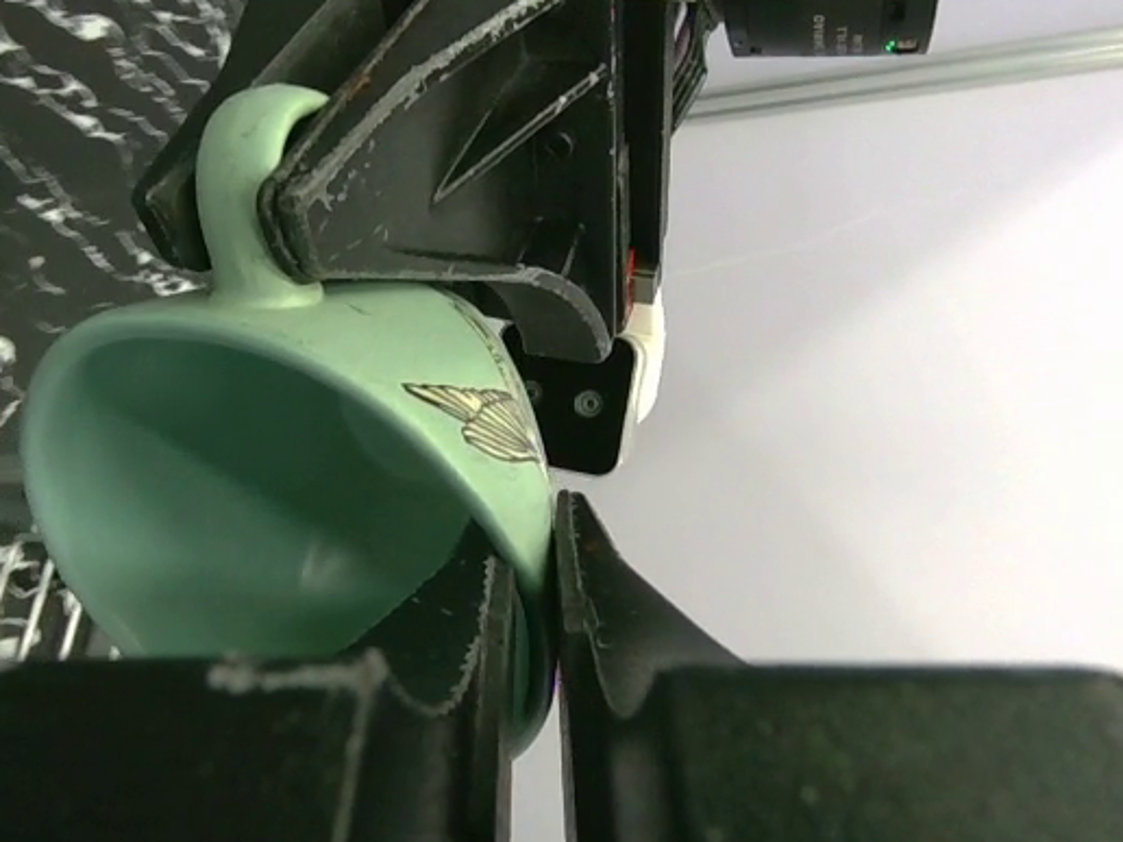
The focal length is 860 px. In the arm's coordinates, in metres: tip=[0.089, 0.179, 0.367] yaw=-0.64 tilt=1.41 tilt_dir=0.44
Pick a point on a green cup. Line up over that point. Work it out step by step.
Green cup: pixel (262, 455)
Where the gripper would land: (339, 510)
Error right in the image ≈ -0.013 m
Error up in the image ≈ 0.009 m
Image right, in the arm's axes = (cos(yaw), sin(yaw)) = (cos(-0.64), sin(-0.64)) = (0.802, -0.597)
Image up, in the arm's axes = (-sin(yaw), cos(yaw)) = (0.597, 0.802)
Move = error right × image right + error up × image up = -0.013 × (0.802, -0.597) + 0.009 × (0.597, 0.802) = (-0.005, 0.015) m
Target = tip + move = (0.089, 0.179) + (-0.005, 0.015) = (0.084, 0.194) m
Distance to move = √((-0.005)² + 0.015²) = 0.016 m
Lined up before the move (within 0.02 m)? 0.016 < 0.02, so yes
